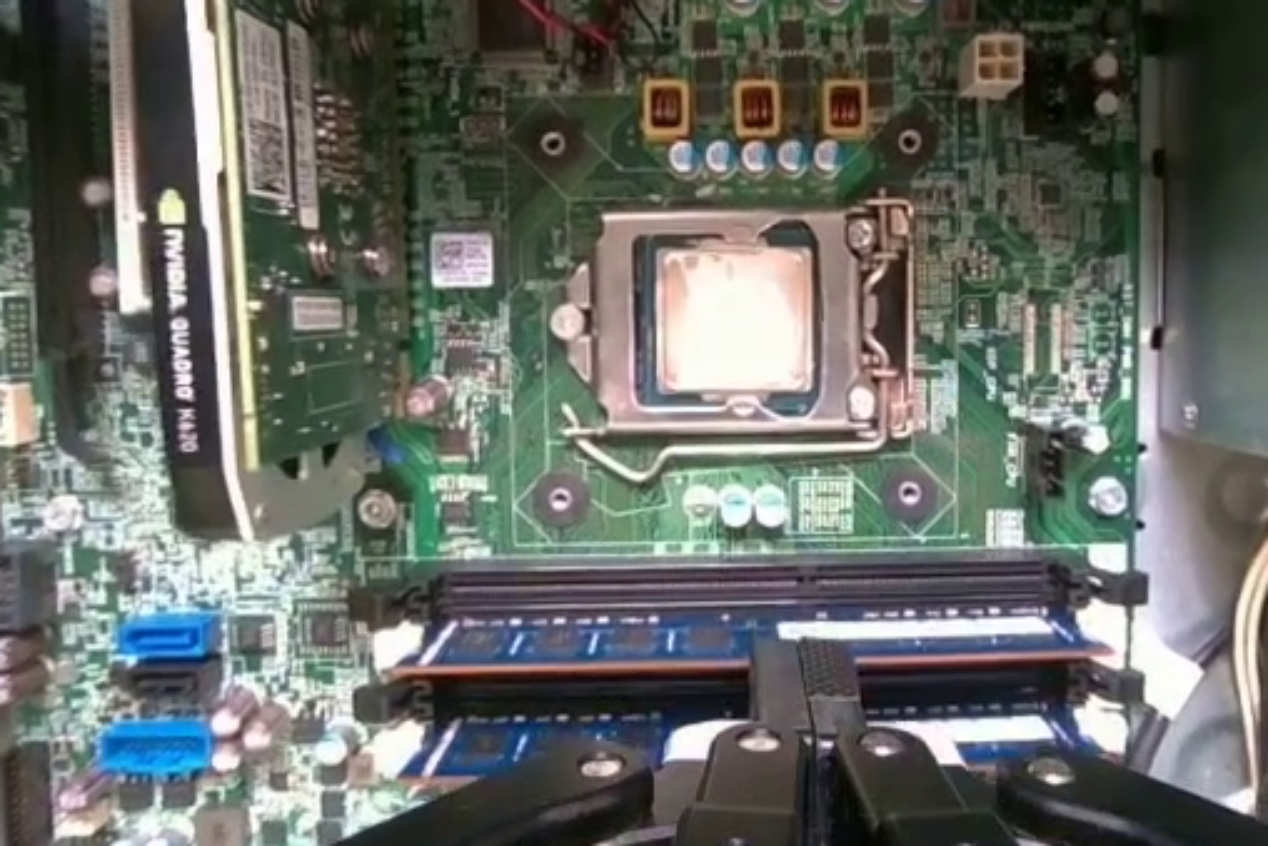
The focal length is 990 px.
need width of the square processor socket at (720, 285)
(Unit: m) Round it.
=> 0.03
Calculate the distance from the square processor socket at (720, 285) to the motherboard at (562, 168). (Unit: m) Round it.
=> 0.04
